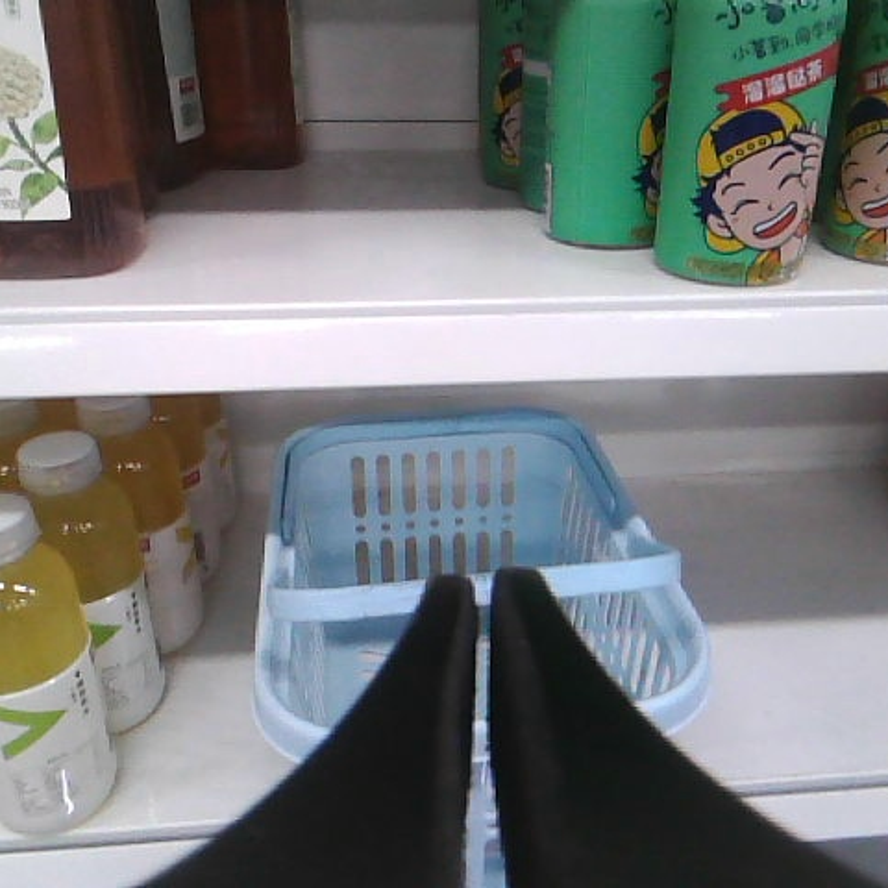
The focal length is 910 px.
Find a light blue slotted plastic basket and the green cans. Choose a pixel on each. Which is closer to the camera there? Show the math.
Light blue slotted plastic basket: pixel (430, 496), depth ~ 61.4 cm
Green cans: pixel (752, 139), depth ~ 36.2 cm
Depths: 36.2 < 61.4
Closer to the camera: green cans
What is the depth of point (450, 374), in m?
0.371
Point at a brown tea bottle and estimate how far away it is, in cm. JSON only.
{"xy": [30, 130], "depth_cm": 36.3}
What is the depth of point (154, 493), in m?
0.556
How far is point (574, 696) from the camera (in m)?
0.085
